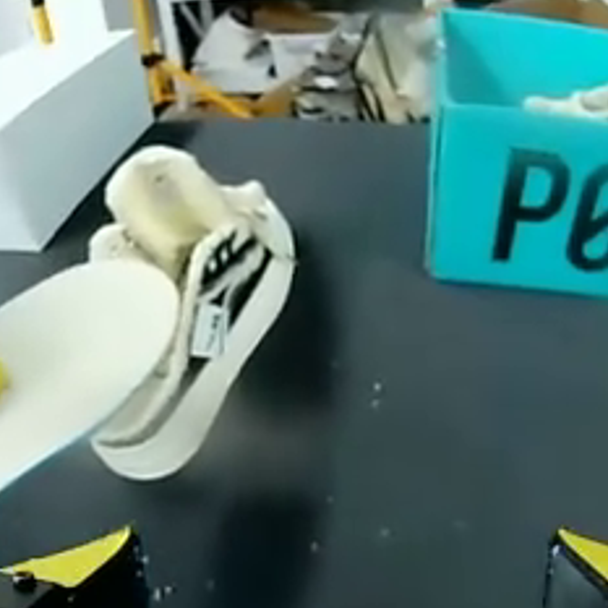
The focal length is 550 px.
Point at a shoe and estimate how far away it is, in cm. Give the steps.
Pixel: (223, 241)
Opposite edges: (191, 157), (191, 455)
Apparent size = 455 - 157 = 298 px
True size ≈ 19.0 cm
Depth = focal length × true size / apparent size = 550 × 19.0 / 298 = 35.1 cm
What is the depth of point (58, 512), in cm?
31.4
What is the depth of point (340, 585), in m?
0.286
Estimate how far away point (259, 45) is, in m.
2.243
